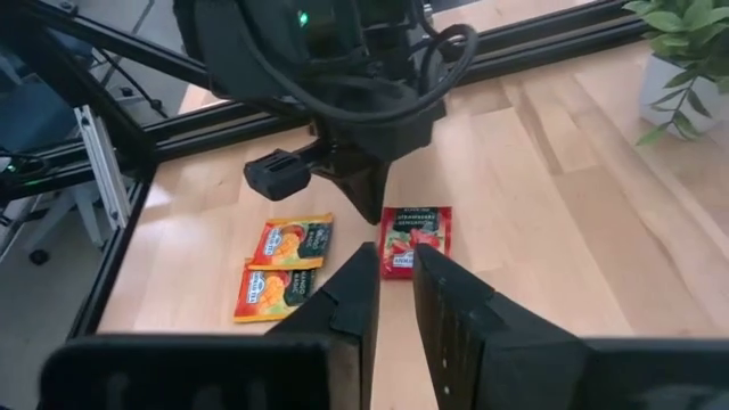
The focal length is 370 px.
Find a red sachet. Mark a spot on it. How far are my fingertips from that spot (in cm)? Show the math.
Where the fingertips would meet: at (400, 265), depth ≈ 10.9 cm
Red sachet: at (411, 226), depth ≈ 34.9 cm
Ahead = object depth − fingertip depth = 34.9 − 10.9 = 24.0 cm
Right of the fingertips ≈ 3.4 cm
Down from the fingertips ≈ 0.4 cm
Distance = √(ahead² + right² + down²) = √(24.0² + 3.4² + 0.4²) = 24.2 cm
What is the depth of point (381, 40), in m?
0.253
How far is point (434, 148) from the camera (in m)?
0.406
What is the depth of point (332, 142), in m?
0.292
